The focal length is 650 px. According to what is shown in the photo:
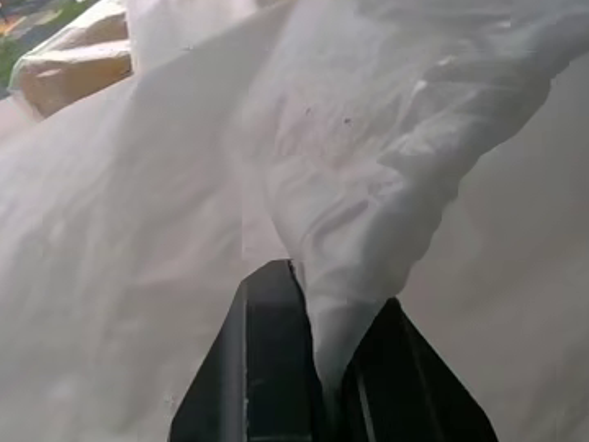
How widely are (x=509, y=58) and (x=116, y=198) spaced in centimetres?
8.9

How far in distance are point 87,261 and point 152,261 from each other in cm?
1.6

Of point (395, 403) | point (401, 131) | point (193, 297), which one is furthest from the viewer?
point (193, 297)

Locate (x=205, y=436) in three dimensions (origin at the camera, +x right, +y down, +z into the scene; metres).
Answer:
(-0.009, 0.021, 0.062)

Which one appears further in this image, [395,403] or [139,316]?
[139,316]

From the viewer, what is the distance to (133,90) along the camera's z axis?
0.168 metres

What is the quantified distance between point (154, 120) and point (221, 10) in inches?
9.59

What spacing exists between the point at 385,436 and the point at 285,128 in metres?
0.075

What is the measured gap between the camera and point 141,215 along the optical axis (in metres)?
0.140

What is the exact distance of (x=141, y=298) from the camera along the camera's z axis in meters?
0.130

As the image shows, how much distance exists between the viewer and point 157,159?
14.6 centimetres

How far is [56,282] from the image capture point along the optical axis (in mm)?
137

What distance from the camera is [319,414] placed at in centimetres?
6.4

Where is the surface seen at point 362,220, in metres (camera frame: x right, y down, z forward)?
(0.008, 0.000, 0.074)

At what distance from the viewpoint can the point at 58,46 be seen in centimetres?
42.6

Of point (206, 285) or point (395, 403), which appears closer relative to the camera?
point (395, 403)

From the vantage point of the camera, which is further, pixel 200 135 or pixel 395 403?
pixel 200 135

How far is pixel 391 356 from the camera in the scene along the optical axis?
0.225 ft

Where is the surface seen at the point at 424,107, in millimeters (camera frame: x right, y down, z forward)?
(17, -15, 90)

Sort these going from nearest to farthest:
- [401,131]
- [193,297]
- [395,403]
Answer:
[395,403] → [401,131] → [193,297]

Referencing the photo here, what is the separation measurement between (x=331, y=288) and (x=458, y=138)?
0.025 m

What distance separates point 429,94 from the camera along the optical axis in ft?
0.301
